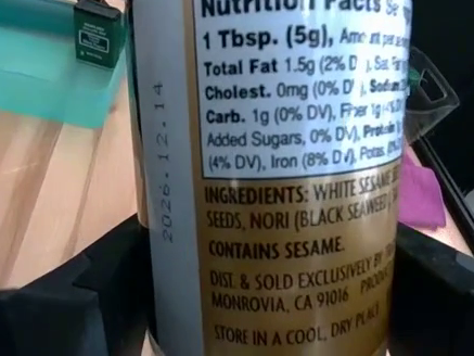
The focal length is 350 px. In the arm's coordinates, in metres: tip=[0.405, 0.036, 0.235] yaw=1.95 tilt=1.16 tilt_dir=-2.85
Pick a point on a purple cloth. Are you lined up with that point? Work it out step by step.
Purple cloth: at (422, 210)
Going straight down, the gripper lands at: (258, 223)
Offset right in the picture ≈ 0.307 m
Offset up in the picture ≈ 0.228 m
Picture right, in the arm's axes = (cos(yaw), sin(yaw)) = (cos(1.95), sin(1.95)) = (-0.370, 0.929)
Picture up, in the arm's axes = (-sin(yaw), cos(yaw)) = (-0.929, -0.370)
Move = offset right * picture right + offset up * picture up = 0.307 * (-0.370, 0.929) + 0.228 * (-0.929, -0.370) = (-0.325, 0.201) m
New position = tip + move = (0.405, 0.036) + (-0.325, 0.201) = (0.080, 0.237) m
Length of the move = sqrt((-0.325)^2 + 0.201^2) = 0.382 m
Lined up (within 0.02 m)? 0.382 >= 0.02, so no
